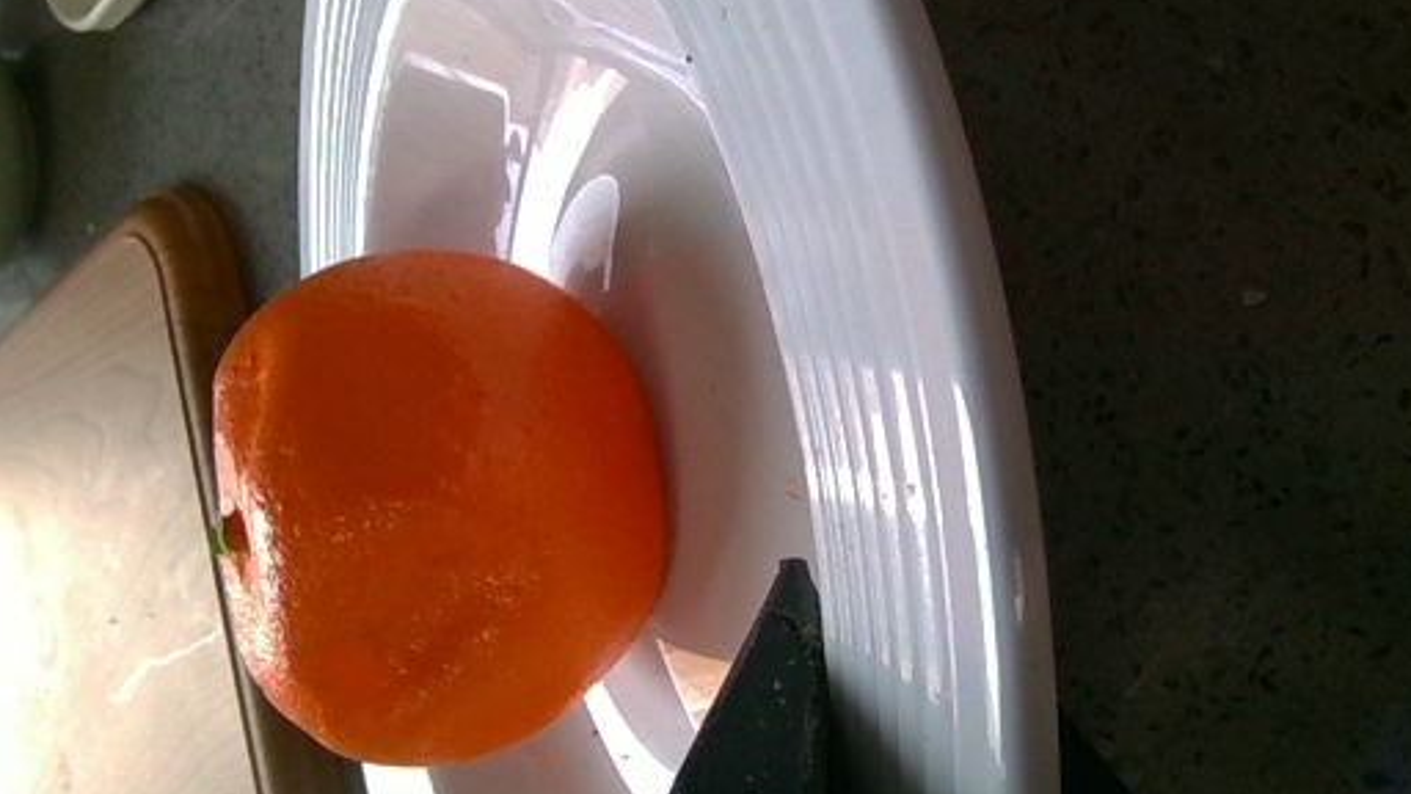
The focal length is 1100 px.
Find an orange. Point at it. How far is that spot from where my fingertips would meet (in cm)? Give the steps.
Where the fingertips would meet: at (871, 592), depth: about 10.0 cm
Orange: at (439, 478), depth: about 13.5 cm
Ahead = object depth - fingertip depth = 13.5 - 10.0 = 3.5 cm
Right of the fingertips: about -5.0 cm
Down from the fingertips: about -0.6 cm
Distance = sqrt(ahead^2 + right^2 + down^2) = sqrt(3.5^2 + (-5.0)^2 + (-0.6)^2) = 6.1 cm
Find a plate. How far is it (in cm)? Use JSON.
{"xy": [624, 56], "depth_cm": 15.4}
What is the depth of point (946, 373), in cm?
6.1
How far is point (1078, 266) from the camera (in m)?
0.140
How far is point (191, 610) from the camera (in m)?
0.305
